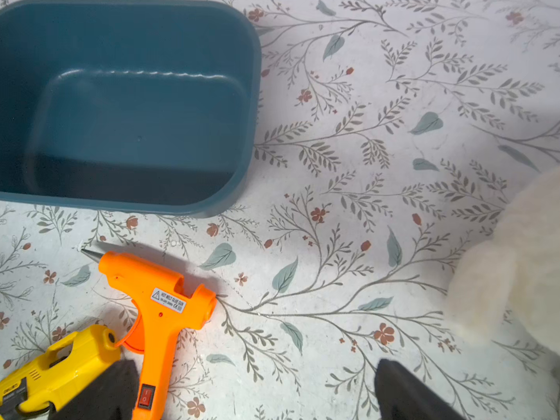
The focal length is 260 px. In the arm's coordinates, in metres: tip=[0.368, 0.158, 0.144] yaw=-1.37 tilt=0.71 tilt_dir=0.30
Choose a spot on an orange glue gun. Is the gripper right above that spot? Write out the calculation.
Orange glue gun: pixel (171, 313)
Spot straight below the gripper: (269, 332)
Offset right in the image ≈ -0.077 m
Offset up in the image ≈ 0.015 m
Image right, in the arm's axes = (cos(yaw), sin(yaw)) = (cos(-1.37), sin(-1.37)) = (0.199, -0.980)
Image up, in the arm's axes = (-sin(yaw), cos(yaw)) = (0.980, 0.199)
Move = offset right * image right + offset up * image up = -0.077 * (0.199, -0.980) + 0.015 * (0.980, 0.199) = (-0.001, 0.078) m
New position = tip + move = (0.368, 0.158) + (-0.001, 0.078) = (0.367, 0.236) m
Distance to move = sqrt((-0.001)^2 + 0.078^2) = 0.078 m
Lined up (within 0.02 m)? 0.078 >= 0.02, so no
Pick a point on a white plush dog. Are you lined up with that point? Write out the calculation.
White plush dog: pixel (552, 269)
Spot straight below the gripper: (269, 332)
Offset right in the image ≈ 0.165 m
Offset up in the image ≈ 0.043 m
Image right, in the arm's axes = (cos(yaw), sin(yaw)) = (cos(-1.37), sin(-1.37)) = (0.199, -0.980)
Image up, in the arm's axes = (-sin(yaw), cos(yaw)) = (0.980, 0.199)
Move = offset right * image right + offset up * image up = 0.165 * (0.199, -0.980) + 0.043 * (0.980, 0.199) = (0.075, -0.153) m
New position = tip + move = (0.368, 0.158) + (0.075, -0.153) = (0.443, 0.005) m
Distance to move = sqrt(0.075^2 + (-0.153)^2) = 0.170 m
Lined up (within 0.02 m)? 0.170 >= 0.02, so no
